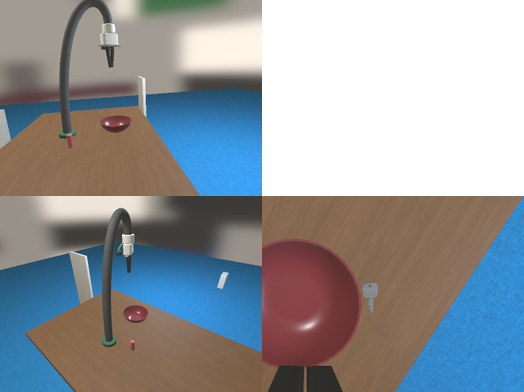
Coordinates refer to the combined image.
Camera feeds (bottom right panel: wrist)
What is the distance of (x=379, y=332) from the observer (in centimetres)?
49.3

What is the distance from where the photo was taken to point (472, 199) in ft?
1.59

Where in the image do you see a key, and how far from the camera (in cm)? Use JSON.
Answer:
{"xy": [370, 293], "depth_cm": 47.2}

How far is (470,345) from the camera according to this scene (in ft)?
4.64

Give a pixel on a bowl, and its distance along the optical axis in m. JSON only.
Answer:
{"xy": [294, 304], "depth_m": 0.444}

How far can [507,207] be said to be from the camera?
0.50 meters
